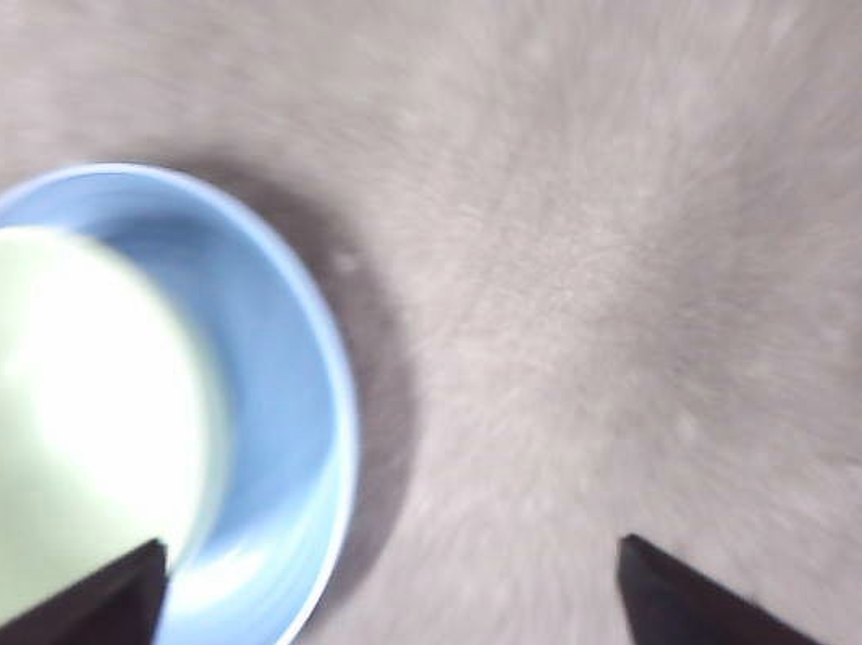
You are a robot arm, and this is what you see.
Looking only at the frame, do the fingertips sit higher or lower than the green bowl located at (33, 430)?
Lower.

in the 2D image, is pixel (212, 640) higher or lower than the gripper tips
Lower.

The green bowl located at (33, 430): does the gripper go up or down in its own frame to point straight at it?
down

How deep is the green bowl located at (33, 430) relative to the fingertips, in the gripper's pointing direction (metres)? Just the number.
0.151

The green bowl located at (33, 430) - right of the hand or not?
Nope.

